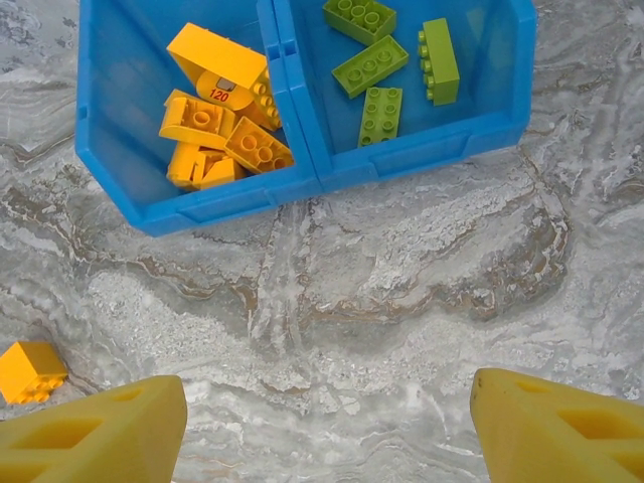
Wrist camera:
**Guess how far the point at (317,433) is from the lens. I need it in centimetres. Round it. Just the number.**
29

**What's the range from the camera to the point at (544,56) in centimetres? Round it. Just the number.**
34

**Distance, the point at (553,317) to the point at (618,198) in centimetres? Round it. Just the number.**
11

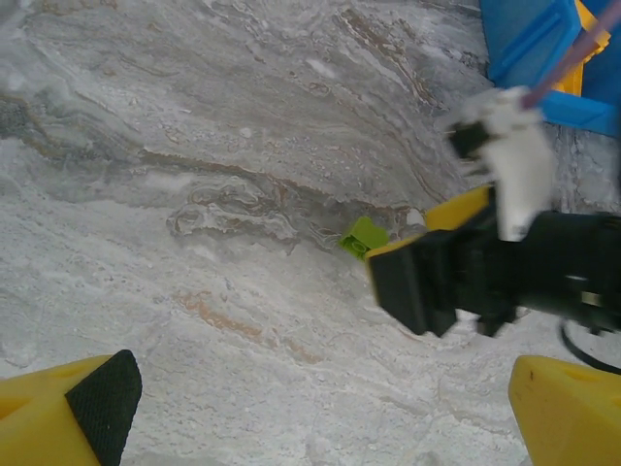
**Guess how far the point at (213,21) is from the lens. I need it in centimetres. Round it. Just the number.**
36

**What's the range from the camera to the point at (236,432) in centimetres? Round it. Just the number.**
27

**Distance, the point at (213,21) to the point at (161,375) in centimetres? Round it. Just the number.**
32

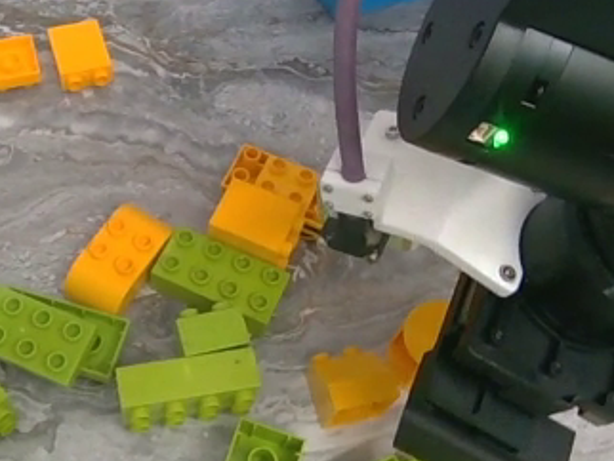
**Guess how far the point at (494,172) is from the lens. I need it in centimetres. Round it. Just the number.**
20

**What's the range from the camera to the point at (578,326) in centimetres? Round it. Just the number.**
26

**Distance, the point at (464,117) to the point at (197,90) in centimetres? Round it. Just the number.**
30

